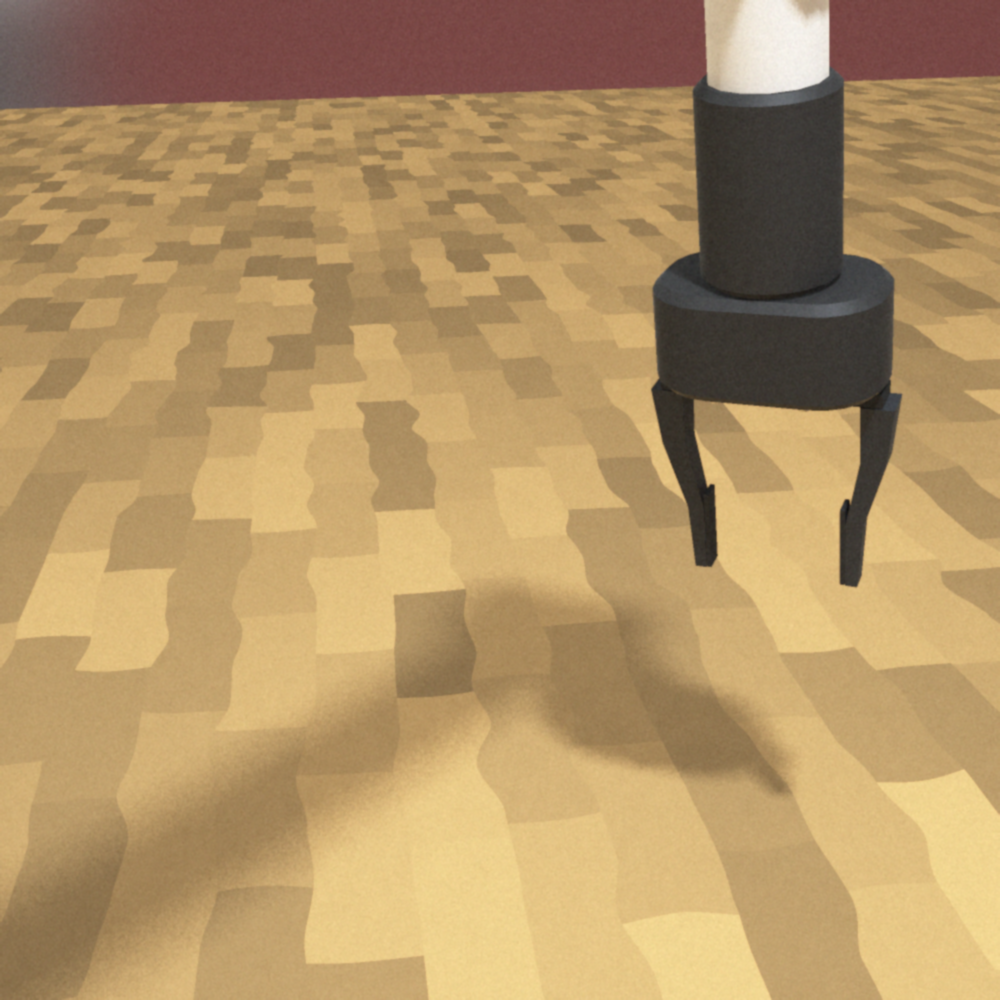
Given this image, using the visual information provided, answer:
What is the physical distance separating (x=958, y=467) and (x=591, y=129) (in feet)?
7.956

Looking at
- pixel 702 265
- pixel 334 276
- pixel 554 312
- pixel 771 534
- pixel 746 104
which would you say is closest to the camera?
pixel 746 104

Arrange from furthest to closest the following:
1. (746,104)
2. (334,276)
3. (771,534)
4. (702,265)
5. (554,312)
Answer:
(334,276)
(554,312)
(771,534)
(702,265)
(746,104)

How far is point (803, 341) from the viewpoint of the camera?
21.42 inches

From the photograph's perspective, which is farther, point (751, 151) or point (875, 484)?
point (875, 484)

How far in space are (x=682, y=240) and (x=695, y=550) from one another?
1559 millimetres

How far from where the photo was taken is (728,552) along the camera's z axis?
3.400ft

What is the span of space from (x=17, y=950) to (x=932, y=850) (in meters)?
0.399

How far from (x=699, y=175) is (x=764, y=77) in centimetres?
4.5

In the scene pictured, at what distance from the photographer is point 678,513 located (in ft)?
3.641

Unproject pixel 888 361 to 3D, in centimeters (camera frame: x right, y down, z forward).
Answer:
(14.2, -5.1, 56.2)

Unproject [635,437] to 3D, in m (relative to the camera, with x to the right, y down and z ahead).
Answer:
(0.113, -0.052, 1.284)

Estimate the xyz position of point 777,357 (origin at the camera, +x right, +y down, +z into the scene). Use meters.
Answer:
(0.099, -0.051, 0.551)

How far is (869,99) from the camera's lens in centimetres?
398.6

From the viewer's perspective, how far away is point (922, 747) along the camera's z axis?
0.780m

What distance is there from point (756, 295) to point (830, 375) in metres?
0.039

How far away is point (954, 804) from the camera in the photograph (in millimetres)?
728

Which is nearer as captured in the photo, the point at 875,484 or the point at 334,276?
the point at 875,484

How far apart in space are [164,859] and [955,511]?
644 millimetres

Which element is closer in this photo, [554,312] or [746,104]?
[746,104]

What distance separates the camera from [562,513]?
1.115 metres

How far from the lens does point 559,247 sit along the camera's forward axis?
2109 mm

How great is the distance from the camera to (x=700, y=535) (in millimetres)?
632
